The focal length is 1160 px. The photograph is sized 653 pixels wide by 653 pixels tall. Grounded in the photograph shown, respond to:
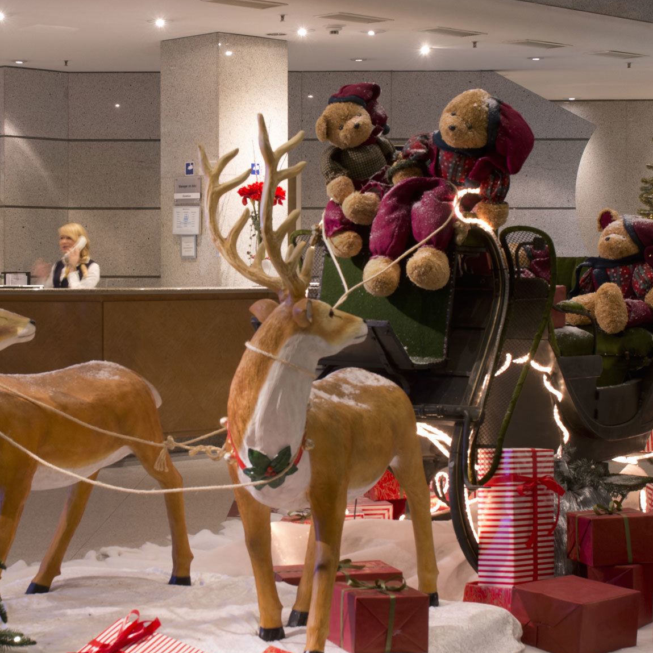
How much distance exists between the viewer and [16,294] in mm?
7290

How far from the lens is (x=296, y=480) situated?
337 centimetres

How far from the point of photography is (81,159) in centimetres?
1342

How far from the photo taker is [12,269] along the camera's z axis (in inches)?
514

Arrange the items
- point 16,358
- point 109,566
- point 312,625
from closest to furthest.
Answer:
1. point 312,625
2. point 109,566
3. point 16,358

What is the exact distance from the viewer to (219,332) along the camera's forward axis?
8189 millimetres

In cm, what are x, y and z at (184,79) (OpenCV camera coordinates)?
(-131, -227, 1077)

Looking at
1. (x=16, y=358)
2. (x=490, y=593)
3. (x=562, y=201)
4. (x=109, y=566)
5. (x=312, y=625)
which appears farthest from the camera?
(x=562, y=201)

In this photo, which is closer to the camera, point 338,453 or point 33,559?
point 338,453

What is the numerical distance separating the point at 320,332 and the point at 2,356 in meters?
4.40

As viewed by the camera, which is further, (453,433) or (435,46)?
(435,46)

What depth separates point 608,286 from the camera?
5.20 m

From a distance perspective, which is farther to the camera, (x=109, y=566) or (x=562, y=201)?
(x=562, y=201)

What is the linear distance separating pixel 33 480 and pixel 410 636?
1458 mm

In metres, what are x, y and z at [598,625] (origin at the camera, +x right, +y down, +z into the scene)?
(0.87, 0.96, 3.69)

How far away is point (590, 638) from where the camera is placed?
366 cm

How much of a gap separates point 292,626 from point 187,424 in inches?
171

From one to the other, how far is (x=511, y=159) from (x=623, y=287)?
45.0 inches

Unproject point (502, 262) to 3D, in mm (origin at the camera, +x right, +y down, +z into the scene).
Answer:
(645, -232, 4264)

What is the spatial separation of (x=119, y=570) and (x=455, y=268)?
180 centimetres

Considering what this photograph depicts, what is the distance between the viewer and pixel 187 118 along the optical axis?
1069cm

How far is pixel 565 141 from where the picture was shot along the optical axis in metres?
14.6

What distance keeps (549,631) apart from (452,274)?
1.35 metres
